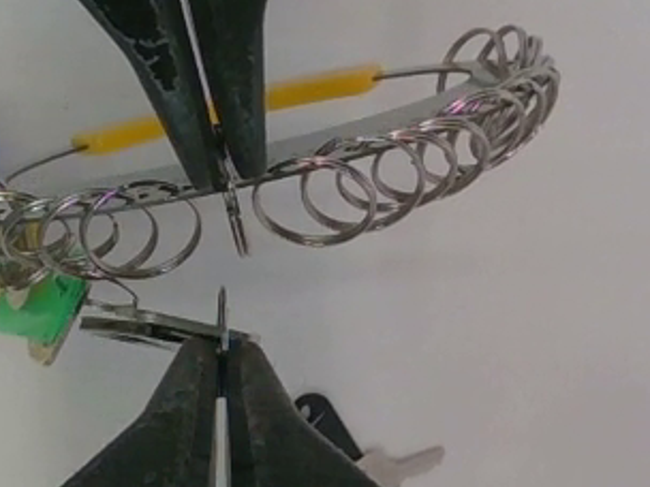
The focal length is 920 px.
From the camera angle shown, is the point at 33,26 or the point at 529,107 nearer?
the point at 529,107

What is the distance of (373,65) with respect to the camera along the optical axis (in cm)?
36.1

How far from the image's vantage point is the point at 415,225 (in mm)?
378

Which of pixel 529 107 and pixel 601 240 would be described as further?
pixel 601 240

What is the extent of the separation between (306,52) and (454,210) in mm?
95

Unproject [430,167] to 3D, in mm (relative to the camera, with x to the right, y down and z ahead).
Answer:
(20, -15, 182)

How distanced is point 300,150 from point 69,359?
0.512 ft

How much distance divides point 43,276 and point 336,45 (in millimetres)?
199

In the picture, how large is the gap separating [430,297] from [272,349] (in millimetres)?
79

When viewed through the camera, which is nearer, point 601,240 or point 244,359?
point 244,359

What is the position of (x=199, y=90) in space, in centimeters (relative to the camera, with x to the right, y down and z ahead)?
(-1.9, -2.2, 13.3)

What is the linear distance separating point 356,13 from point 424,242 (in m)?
0.10

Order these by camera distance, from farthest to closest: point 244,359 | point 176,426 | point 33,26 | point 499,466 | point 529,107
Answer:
point 499,466
point 33,26
point 529,107
point 244,359
point 176,426

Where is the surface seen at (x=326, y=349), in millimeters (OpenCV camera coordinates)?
(-1, 40, 351)

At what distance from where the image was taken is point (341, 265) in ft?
1.16

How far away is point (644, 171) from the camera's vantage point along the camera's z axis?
465mm

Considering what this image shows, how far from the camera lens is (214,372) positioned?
0.412 feet

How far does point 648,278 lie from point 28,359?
1.031 ft

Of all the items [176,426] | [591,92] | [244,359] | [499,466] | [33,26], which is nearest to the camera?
[176,426]

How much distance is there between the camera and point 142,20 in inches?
4.57

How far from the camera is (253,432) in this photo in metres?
0.10

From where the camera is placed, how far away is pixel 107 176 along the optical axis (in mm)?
295

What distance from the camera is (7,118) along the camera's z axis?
275 mm
